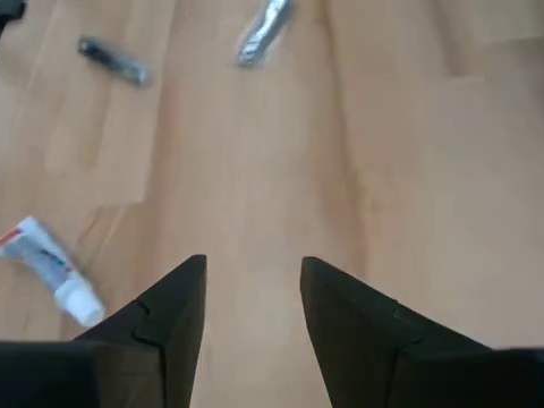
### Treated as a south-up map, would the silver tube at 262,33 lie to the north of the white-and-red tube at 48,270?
no

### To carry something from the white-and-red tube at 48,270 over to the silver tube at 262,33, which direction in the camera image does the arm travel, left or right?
right

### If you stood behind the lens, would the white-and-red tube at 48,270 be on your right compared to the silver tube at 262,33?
no

